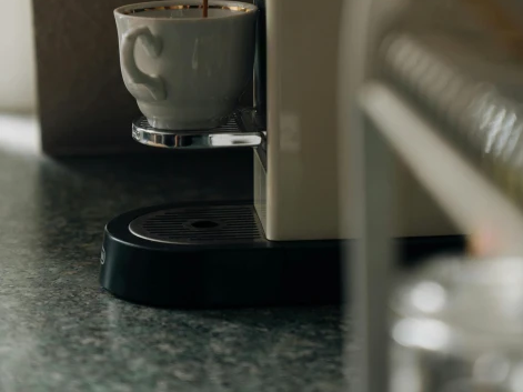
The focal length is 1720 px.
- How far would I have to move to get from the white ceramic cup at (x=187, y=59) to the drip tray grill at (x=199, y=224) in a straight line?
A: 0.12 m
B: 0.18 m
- A
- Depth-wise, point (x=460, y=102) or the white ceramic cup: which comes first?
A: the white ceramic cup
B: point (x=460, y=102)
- B
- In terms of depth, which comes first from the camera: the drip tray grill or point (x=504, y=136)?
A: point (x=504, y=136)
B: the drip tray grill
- A
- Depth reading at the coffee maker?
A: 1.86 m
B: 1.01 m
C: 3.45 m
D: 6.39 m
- B
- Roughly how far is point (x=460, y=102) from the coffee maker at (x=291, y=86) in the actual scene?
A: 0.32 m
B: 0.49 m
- B
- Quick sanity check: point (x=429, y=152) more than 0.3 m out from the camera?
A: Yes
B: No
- A
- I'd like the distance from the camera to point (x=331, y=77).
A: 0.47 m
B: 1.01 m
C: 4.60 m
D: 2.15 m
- B
